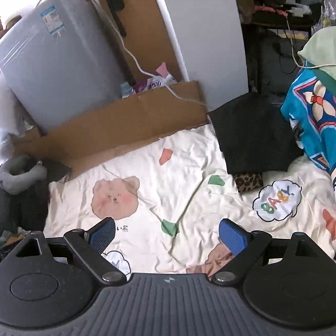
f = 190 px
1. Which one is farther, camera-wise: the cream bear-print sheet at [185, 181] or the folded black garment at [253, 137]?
cream bear-print sheet
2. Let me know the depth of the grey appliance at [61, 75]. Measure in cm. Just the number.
64.6
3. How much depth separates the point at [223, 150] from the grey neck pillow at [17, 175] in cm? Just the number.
13.0
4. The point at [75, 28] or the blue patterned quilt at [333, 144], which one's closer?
blue patterned quilt at [333, 144]
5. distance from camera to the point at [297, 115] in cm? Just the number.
46.3
